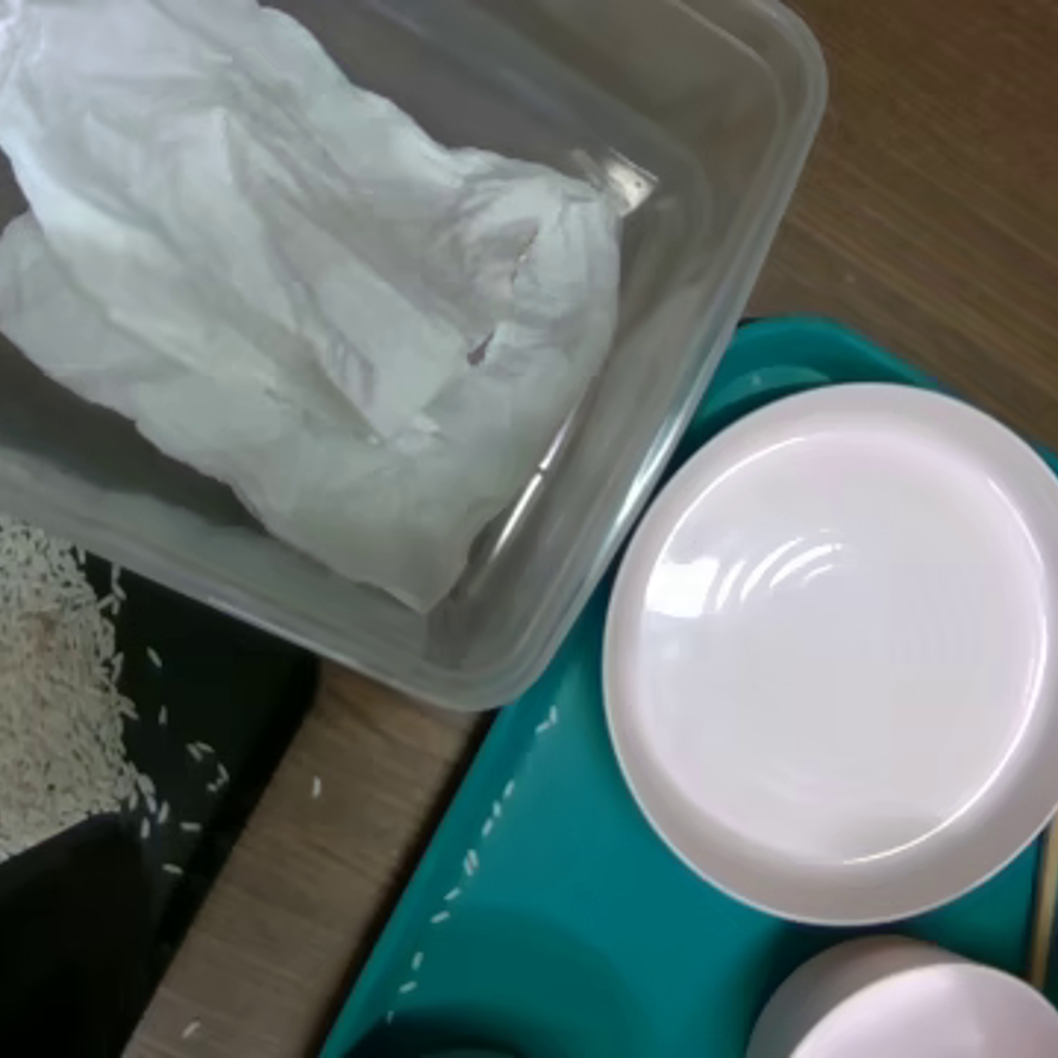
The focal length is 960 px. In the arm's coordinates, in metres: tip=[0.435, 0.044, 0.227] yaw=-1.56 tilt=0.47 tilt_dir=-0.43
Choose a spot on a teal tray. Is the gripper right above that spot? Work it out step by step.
Teal tray: pixel (565, 950)
Going straight down, the gripper lands at: (486, 657)
Offset right in the image ~ 0.038 m
Offset up in the image ~ -0.120 m
Image right, in the arm's axes = (cos(yaw), sin(yaw)) = (cos(-1.56), sin(-1.56)) = (0.011, -1.000)
Image up, in the arm's axes = (-sin(yaw), cos(yaw)) = (1.000, 0.011)
Move = offset right * image right + offset up * image up = 0.038 * (0.011, -1.000) + (-0.120) * (1.000, 0.011) = (-0.120, -0.039) m
Goal = tip + move = (0.435, 0.044) + (-0.120, -0.039) = (0.315, 0.005) m
Distance to move = sqrt((-0.120)**2 + (-0.039)**2) = 0.126 m
Lined up (within 0.02 m)? 0.126 >= 0.02, so no
